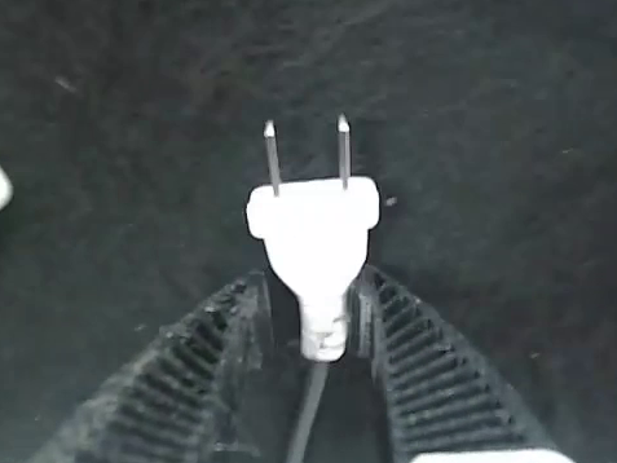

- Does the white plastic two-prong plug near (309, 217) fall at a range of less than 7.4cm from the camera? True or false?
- false
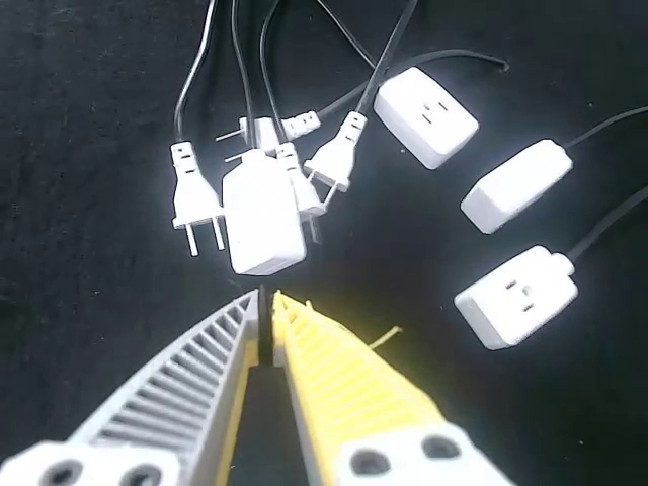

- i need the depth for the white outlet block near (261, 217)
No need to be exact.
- 19cm or so.
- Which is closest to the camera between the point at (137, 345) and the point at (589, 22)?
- The point at (137, 345) is nearer.
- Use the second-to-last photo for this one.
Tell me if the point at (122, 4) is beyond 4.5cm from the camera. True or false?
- true
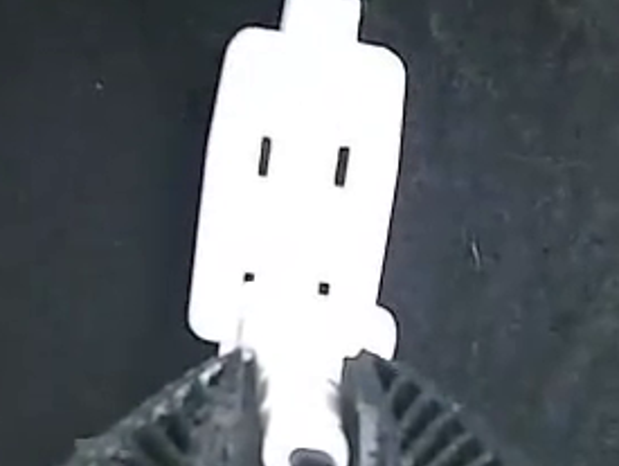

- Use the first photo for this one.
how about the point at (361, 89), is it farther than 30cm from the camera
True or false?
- false
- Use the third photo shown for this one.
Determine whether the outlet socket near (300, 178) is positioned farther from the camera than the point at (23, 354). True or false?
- false
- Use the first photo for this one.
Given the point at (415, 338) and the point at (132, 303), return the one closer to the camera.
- The point at (415, 338) is the nearer one.
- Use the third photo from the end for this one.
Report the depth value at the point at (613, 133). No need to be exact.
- 11cm, roughly.
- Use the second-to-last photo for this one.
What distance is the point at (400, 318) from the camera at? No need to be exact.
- 21cm, roughly.
